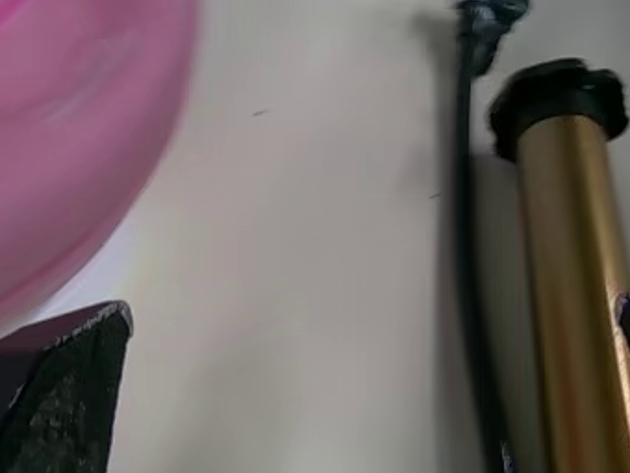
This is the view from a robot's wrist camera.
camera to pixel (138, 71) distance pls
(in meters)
It's roughly 0.159 meters from the lens.
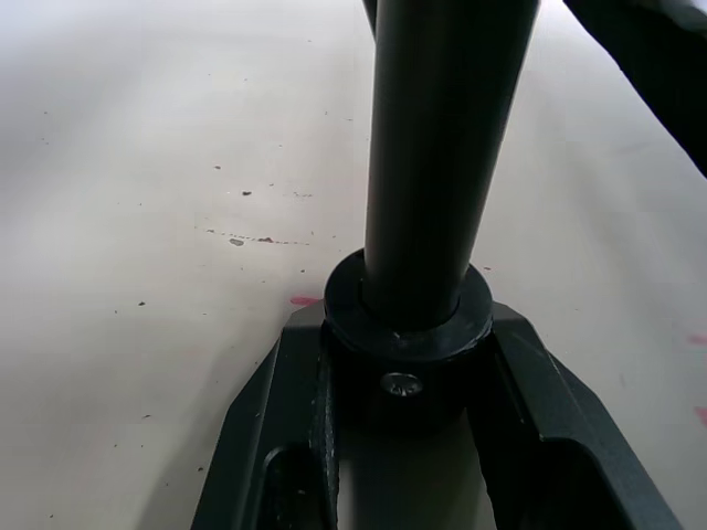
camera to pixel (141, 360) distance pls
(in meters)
It's roughly 0.095 meters from the lens.
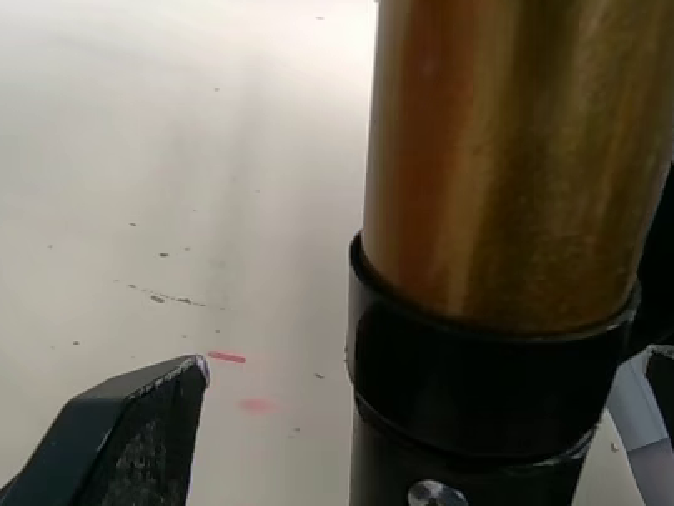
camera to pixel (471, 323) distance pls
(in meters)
It's roughly 0.067 meters from the lens.
